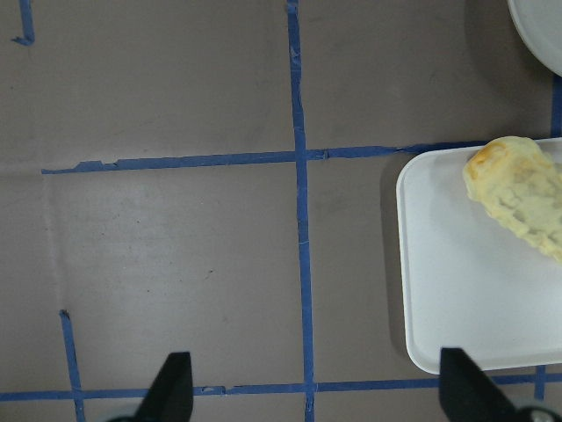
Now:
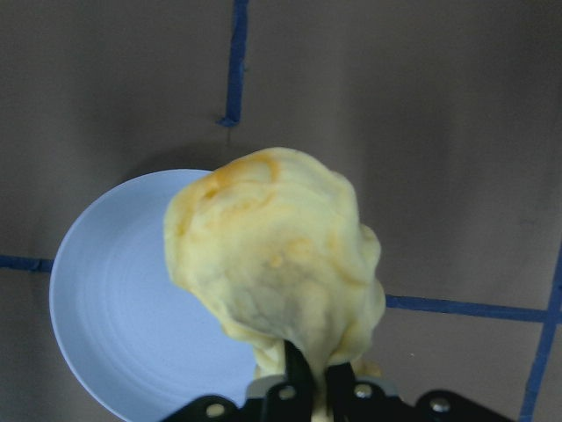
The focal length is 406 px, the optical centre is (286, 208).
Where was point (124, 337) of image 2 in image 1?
out of view
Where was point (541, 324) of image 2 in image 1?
[294, 163]
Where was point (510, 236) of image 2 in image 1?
[251, 95]
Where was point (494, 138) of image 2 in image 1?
[220, 20]
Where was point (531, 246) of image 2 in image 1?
[270, 101]
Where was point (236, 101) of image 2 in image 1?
[28, 24]
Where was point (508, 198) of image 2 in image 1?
[242, 65]
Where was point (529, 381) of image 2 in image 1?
[298, 212]
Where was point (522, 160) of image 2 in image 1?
[244, 34]
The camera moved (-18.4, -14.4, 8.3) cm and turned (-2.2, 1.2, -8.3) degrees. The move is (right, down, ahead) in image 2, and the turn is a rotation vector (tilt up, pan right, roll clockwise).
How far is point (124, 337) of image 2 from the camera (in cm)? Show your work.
Same point in image 1: out of view, so can't triangulate
Depth by eye ≈ 30.6 cm
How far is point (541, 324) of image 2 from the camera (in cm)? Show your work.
Same point in image 1: (294, 163)
Lens distortion: small
Without the rotation = (294, 163) rotated by (2.2, -1.2, 8.3) degrees = (293, 148)
Parallax in x = 293 − 541 = -248 px
Pixels from centre = 293 − 286 = 7 px
Depth = (focal length × move right − pixels from centre × move ahead) ÷ parallax = (406 × (-18.4) − 7 × 8.3) ÷ (-248) = (-7470.4 − 58.1) ÷ (-248) = -7528.5 ÷ (-248) = 30.4 cm
